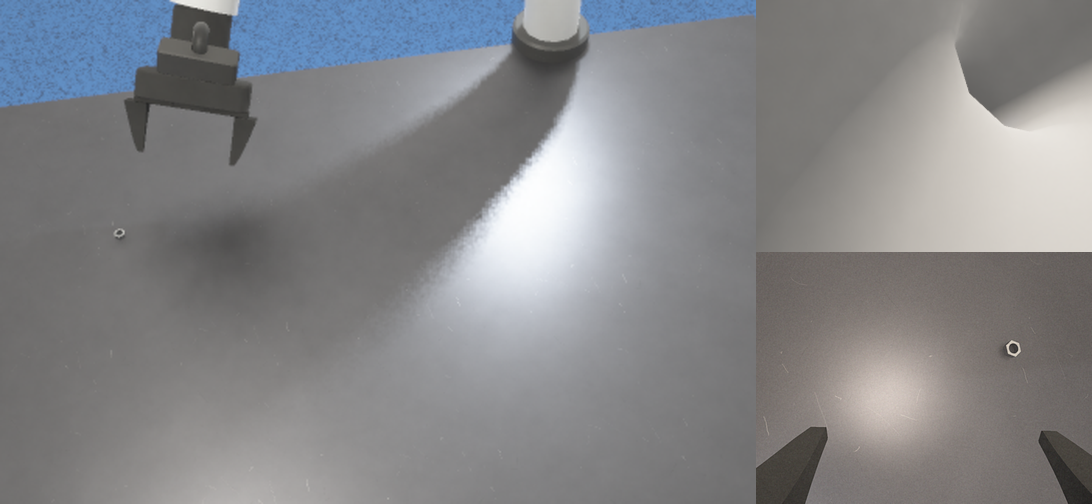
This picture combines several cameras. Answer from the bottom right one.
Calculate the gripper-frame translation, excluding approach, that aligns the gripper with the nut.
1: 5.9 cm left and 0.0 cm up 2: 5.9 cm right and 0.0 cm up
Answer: 2
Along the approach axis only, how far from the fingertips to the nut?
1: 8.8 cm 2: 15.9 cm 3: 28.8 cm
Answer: 1
